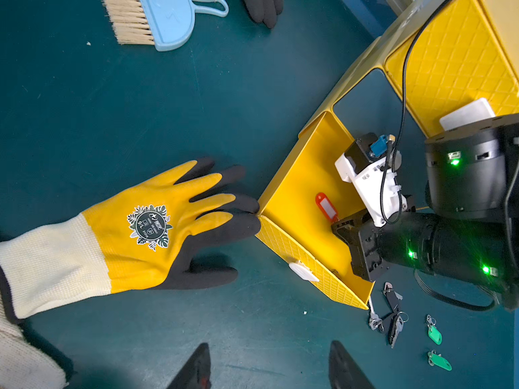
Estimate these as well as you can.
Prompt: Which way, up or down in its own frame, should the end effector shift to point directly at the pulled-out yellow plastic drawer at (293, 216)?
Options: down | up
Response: down

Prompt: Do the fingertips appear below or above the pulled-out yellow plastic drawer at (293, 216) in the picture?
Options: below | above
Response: below

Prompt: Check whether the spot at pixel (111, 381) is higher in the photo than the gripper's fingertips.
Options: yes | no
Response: no

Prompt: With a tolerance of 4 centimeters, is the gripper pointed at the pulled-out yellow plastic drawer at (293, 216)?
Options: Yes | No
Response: No

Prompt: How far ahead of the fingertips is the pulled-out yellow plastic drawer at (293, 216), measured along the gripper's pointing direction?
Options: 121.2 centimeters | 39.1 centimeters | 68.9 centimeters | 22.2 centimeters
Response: 22.2 centimeters

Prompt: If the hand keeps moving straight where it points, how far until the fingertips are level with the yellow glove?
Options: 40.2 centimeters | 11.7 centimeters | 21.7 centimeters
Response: 11.7 centimeters

